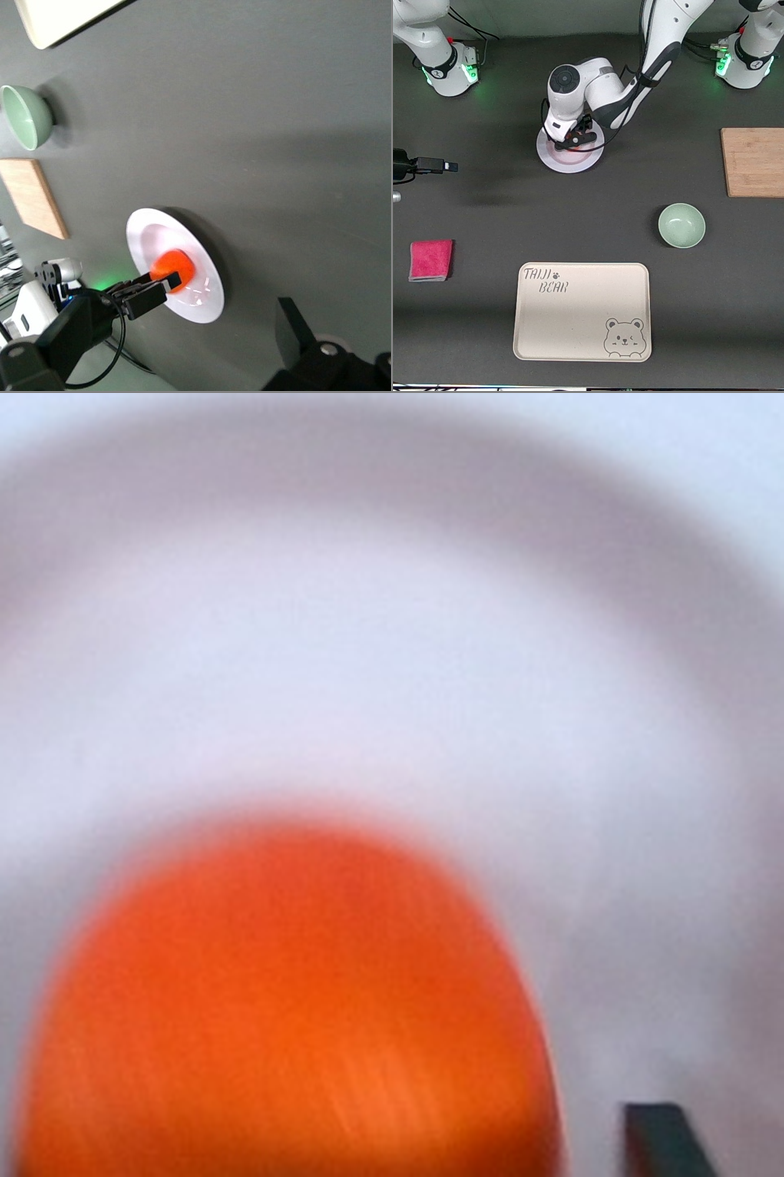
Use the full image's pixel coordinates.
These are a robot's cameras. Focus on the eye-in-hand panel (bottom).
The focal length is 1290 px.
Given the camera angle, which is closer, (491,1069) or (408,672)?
(491,1069)

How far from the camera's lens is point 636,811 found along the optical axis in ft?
0.595

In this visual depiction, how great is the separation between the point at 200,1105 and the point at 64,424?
84mm

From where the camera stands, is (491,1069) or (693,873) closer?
(491,1069)

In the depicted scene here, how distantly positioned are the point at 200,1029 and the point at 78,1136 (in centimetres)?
1.8

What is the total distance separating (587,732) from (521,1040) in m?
0.046

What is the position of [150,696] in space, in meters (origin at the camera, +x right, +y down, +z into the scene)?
(-0.033, -0.012, 0.174)

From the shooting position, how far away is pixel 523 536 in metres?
0.167

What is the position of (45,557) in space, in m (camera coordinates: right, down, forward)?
(-0.046, -0.030, 0.167)

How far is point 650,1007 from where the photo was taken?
0.625 feet

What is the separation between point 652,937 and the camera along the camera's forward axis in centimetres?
18.7

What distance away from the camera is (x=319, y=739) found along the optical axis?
0.580 feet

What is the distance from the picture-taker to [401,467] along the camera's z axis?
16.3 cm

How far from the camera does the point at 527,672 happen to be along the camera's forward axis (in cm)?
17.5

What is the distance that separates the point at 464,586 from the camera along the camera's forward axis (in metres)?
0.171
